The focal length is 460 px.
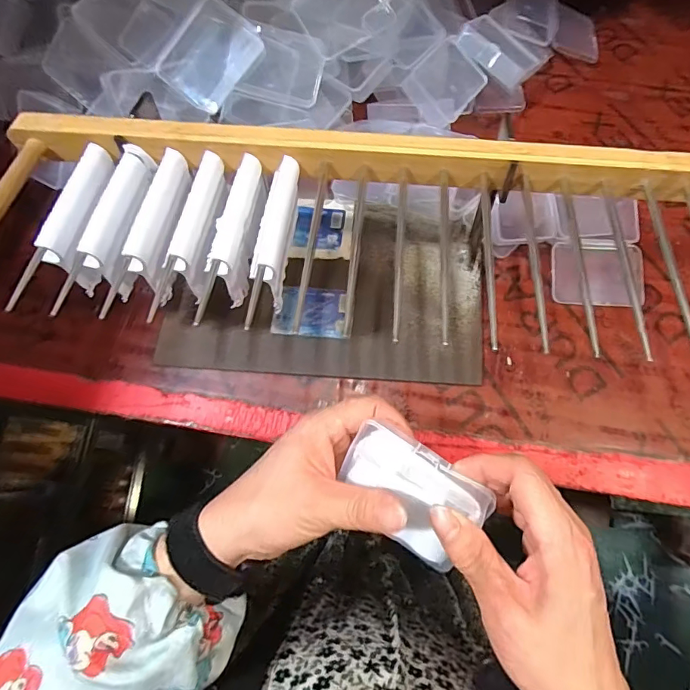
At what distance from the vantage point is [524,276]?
1.416 feet

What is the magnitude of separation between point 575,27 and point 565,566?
0.58 m

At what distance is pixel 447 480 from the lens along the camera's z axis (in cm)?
26.7

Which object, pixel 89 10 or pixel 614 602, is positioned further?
pixel 614 602

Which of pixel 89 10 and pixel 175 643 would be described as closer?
pixel 175 643

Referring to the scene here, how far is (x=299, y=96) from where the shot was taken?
429 mm

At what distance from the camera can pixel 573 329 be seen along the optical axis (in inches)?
16.36

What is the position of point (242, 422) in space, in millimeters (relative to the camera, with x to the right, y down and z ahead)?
(-87, 63, 414)

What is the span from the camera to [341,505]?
0.25 metres

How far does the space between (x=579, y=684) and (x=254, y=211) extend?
31.4 centimetres

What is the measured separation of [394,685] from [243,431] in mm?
207

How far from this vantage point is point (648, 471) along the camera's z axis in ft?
1.25

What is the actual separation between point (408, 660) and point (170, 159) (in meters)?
0.38

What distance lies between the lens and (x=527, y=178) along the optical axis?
29.2 centimetres

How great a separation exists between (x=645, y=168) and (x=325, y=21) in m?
0.31

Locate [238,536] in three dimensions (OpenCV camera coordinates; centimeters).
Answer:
(-5.5, 9.8, 26.2)

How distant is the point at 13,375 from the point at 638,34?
0.77 metres

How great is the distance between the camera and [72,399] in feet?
1.47

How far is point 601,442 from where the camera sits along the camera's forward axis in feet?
1.28

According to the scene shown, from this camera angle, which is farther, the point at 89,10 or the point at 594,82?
the point at 594,82

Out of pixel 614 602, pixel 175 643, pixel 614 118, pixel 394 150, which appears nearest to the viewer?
pixel 175 643

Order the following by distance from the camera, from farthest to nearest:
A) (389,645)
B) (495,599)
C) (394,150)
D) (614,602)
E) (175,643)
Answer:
1. (614,602)
2. (389,645)
3. (394,150)
4. (175,643)
5. (495,599)

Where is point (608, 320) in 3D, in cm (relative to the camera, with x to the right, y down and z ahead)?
(25.1, -2.6, 41.7)
